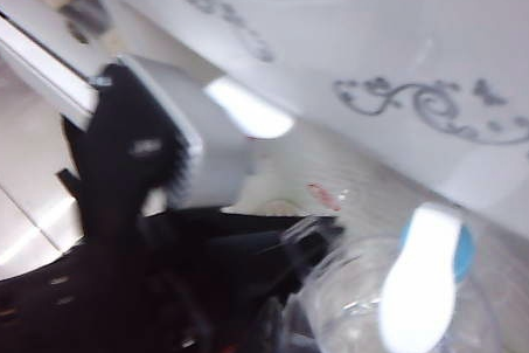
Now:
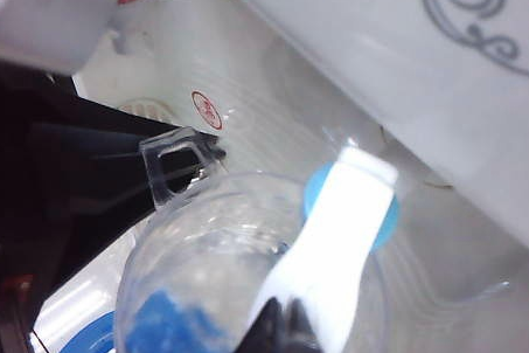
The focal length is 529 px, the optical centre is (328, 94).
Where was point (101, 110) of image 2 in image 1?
[245, 218]
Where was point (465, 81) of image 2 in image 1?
[460, 152]
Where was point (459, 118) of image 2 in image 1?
[469, 174]
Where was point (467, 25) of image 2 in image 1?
[446, 123]
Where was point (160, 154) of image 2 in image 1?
[296, 241]
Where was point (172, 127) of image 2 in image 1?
[299, 219]
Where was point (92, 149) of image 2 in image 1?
[252, 250]
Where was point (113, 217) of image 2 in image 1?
[278, 297]
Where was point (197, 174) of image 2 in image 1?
[326, 249]
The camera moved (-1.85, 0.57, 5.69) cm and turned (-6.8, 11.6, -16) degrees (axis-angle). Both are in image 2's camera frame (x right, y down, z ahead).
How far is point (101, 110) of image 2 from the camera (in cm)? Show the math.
Match in image 1: (245, 218)
Lens distortion: small
Corrected for the turn = (245, 218) rotated by (6.8, -11.6, 16) degrees = (110, 115)
Parallax in x = 110 − 101 = 9 px, too small to triangulate
Depth ≈ 18.4 cm
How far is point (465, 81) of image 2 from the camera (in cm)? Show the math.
Match in image 1: (460, 152)
Lens distortion: small
Corrected for the turn = (460, 152) rotated by (6.8, -11.6, 16) degrees = (339, 107)
Parallax in x = 339 − 465 = -126 px
Pixels from centre = 339 − 328 = 11 px
Depth = (focal length × move right − pixels from centre × move ahead) ÷ parallax = (529 × (-1.85) − 11 × 5.69) ÷ (-126) = (-978.65 − 62.59) ÷ (-126) = -1041.24 ÷ (-126) = 8.3 cm
